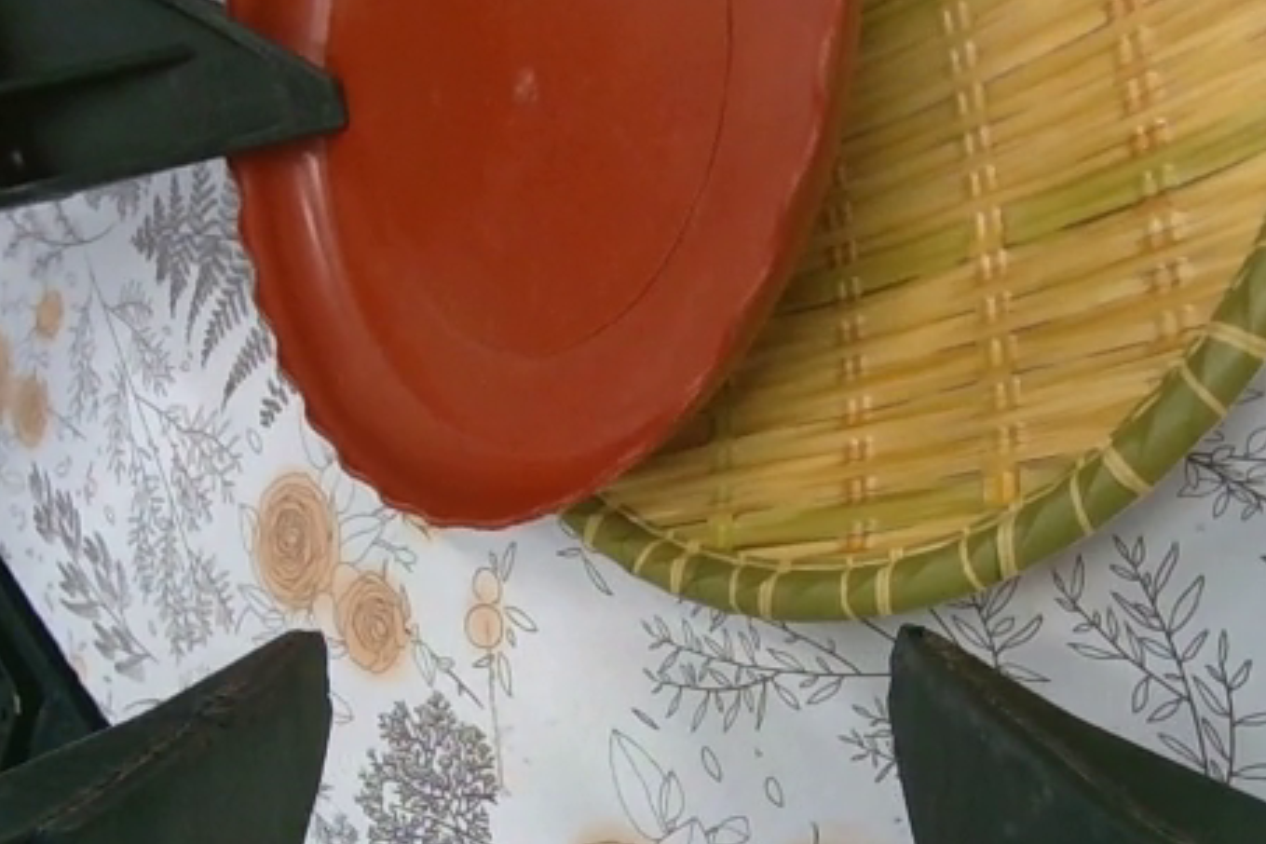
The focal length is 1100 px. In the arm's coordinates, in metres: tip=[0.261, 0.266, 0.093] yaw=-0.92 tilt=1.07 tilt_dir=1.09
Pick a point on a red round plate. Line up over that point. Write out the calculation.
Red round plate: pixel (582, 34)
Spot straight below the gripper: (807, 637)
Error right in the picture ≈ -0.042 m
Error up in the picture ≈ 0.116 m
Picture right, in the arm's axes = (cos(yaw), sin(yaw)) = (cos(-0.92), sin(-0.92)) = (0.606, -0.796)
Picture up, in the arm's axes = (-sin(yaw), cos(yaw)) = (0.796, 0.606)
Move = error right * picture right + error up * picture up = -0.042 * (0.606, -0.796) + 0.116 * (0.796, 0.606) = (0.067, 0.104) m
Goal = tip + move = (0.261, 0.266) + (0.067, 0.104) = (0.328, 0.370) m
Length of the move = sqrt(0.067^2 + 0.104^2) = 0.124 m
Lined up before the move (within 0.02 m)? 0.124 >= 0.02, so no
